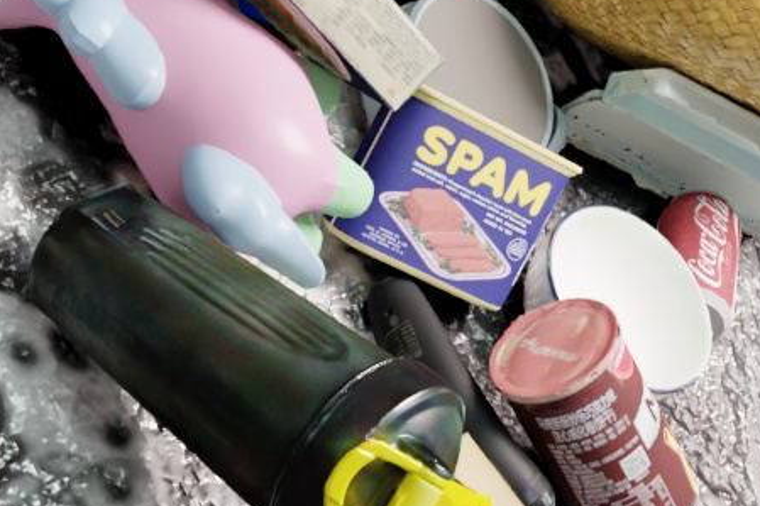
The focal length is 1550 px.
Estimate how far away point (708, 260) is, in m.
0.955
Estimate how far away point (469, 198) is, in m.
0.820
